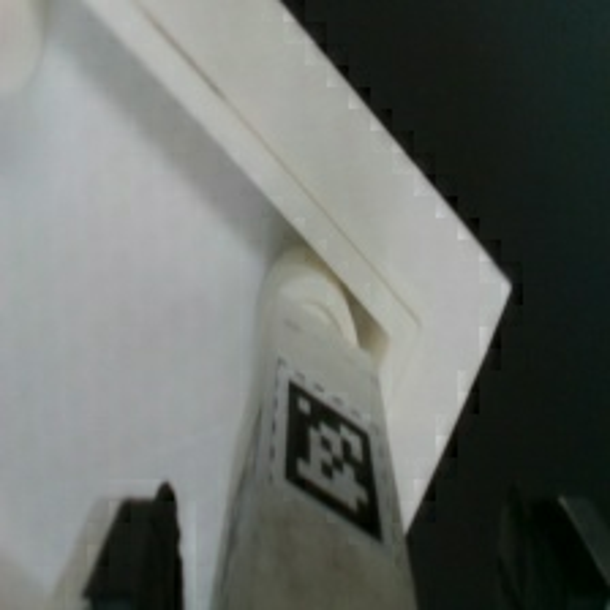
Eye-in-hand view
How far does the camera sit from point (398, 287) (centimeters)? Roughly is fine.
13 cm
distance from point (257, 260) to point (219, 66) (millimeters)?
45 mm
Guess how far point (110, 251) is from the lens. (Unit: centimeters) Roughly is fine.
15 cm
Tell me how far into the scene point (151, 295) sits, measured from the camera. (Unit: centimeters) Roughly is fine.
15 cm
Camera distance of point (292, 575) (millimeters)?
68 mm
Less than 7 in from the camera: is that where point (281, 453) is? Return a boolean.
True
